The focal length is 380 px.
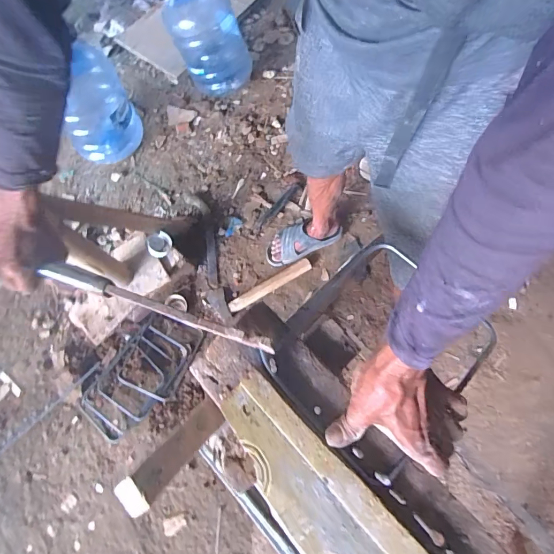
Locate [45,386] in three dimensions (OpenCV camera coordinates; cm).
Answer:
(-73.4, 33.4, 124.9)

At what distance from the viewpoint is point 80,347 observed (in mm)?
1249

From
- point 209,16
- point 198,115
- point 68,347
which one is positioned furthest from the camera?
point 198,115

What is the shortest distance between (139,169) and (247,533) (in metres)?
1.305

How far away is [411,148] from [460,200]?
0.283 meters

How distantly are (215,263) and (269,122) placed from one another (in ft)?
2.445

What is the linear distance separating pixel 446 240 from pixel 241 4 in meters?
2.247

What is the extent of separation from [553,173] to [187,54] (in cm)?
169.3

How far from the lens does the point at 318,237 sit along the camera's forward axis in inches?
51.12

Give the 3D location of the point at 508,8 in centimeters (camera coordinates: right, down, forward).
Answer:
(15.7, -18.2, 23.9)

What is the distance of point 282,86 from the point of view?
69.59 inches

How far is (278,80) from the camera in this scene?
1775mm

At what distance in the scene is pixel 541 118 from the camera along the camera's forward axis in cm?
22.2

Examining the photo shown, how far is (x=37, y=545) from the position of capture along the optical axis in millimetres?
1090

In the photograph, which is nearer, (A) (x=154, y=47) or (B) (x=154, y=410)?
(B) (x=154, y=410)

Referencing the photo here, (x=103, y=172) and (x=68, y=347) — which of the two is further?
(x=103, y=172)

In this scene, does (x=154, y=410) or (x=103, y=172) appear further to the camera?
(x=103, y=172)

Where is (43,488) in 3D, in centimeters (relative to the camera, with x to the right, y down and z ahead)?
(-65.4, 58.2, 113.7)

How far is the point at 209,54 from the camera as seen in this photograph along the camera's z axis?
5.058ft

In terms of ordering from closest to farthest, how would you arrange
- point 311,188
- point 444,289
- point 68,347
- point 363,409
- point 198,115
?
point 444,289 < point 363,409 < point 311,188 < point 68,347 < point 198,115

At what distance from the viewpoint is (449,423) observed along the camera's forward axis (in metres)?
0.400

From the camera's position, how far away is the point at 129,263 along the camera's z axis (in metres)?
1.225

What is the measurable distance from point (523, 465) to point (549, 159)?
1.222 meters
